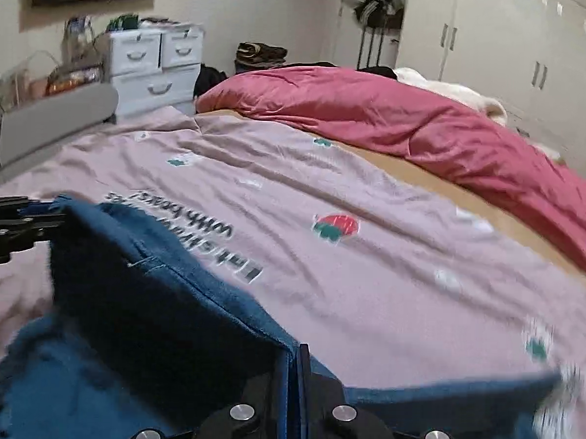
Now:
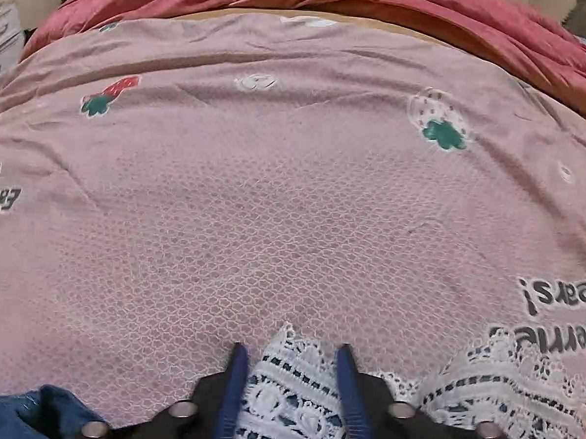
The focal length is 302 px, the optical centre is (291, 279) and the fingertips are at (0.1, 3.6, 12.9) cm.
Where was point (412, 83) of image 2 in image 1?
[530, 305]
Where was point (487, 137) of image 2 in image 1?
[560, 354]
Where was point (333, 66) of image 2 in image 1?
[490, 282]
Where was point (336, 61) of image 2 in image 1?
[492, 277]
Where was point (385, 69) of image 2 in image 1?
[518, 289]
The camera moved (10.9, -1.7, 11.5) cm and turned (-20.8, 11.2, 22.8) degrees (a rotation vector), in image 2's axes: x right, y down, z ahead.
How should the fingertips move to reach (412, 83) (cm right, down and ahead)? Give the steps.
In image 1: (530, 305)
Lens distortion: too large to triangulate
Depth ≈ 20.6 cm
Right of the camera ≈ 10.5 cm
Down from the camera ≈ -17.0 cm
Offset = (right, down, depth) − fingertips = (10.5, -17.0, 20.6) − (0.1, 3.6, 12.9) = (10.4, -20.6, 7.7) cm
Between the fingers? no
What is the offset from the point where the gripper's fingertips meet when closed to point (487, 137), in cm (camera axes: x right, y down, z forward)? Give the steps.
In image 1: (560, 354)
Lens distortion: too large to triangulate
Depth ≈ 18.5 cm
Right of the camera ≈ 15.9 cm
Down from the camera ≈ -11.5 cm
Offset = (right, down, depth) − fingertips = (15.9, -11.5, 18.5) − (0.1, 3.6, 12.9) = (15.8, -15.1, 5.6) cm
Between the fingers? no
